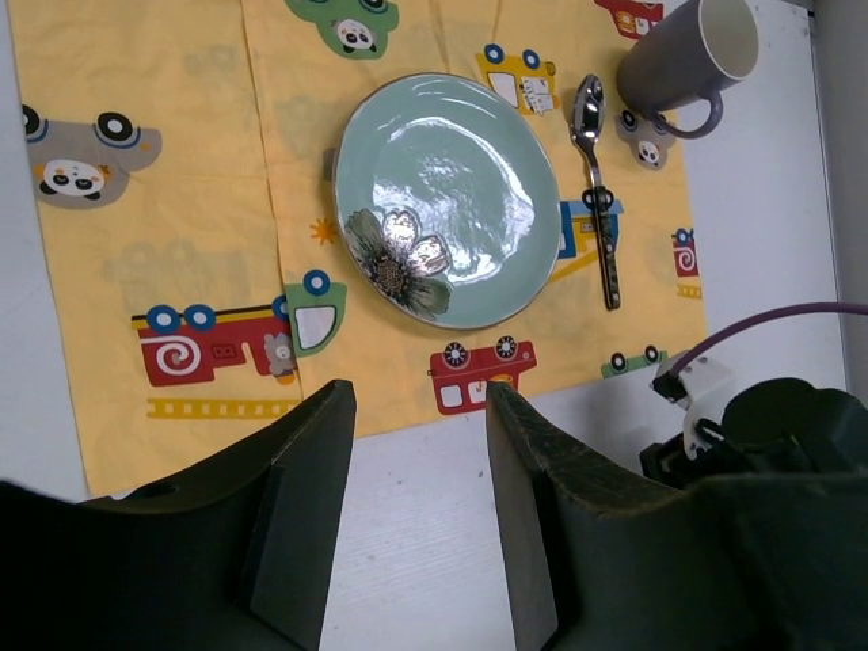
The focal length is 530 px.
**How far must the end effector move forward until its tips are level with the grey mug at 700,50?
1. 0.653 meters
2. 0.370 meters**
2

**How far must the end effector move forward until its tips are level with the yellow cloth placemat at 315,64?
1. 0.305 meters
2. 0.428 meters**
1

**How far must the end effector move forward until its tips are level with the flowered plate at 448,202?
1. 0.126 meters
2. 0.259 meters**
2

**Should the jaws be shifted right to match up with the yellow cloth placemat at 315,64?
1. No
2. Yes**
1

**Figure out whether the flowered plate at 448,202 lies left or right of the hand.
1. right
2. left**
1

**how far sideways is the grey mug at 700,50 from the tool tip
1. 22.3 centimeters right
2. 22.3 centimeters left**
1

